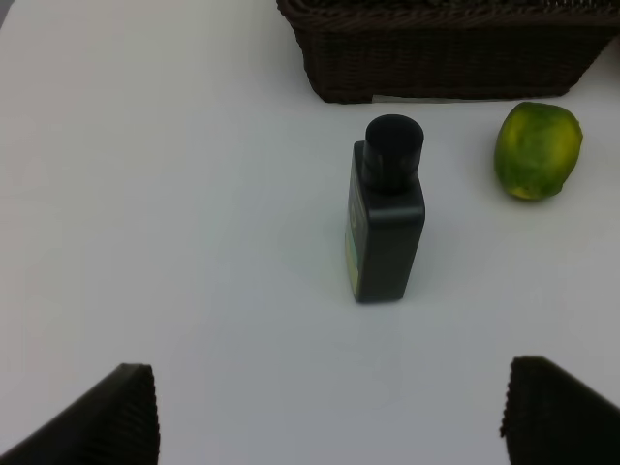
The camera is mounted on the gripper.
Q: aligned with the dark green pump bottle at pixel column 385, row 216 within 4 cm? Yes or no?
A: no
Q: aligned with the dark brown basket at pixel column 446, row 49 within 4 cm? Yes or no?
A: no
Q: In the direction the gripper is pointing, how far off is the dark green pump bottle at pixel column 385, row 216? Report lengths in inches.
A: 8.2 in
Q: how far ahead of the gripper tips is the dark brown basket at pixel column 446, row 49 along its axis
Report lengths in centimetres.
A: 39.2 cm
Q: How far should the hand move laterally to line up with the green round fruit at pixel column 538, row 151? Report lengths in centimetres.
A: 16.2 cm right
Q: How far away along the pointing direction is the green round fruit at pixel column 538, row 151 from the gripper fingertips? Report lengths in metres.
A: 0.320 m
